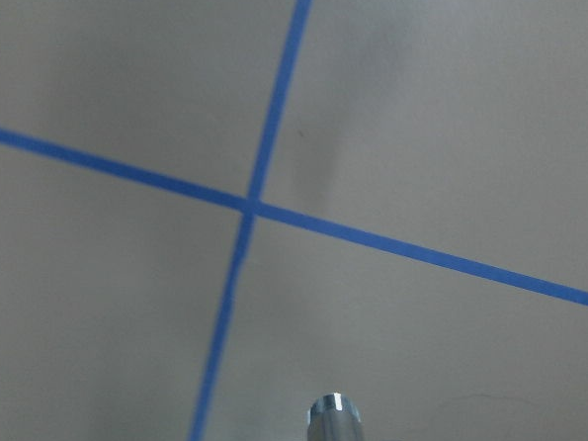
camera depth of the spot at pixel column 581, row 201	319 mm.
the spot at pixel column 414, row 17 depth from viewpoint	297 mm.
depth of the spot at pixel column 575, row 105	307 mm.
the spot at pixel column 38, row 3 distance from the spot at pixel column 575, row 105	362 mm.
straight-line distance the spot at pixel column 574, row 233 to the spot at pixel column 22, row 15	404 mm.
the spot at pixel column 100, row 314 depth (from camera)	333 mm.
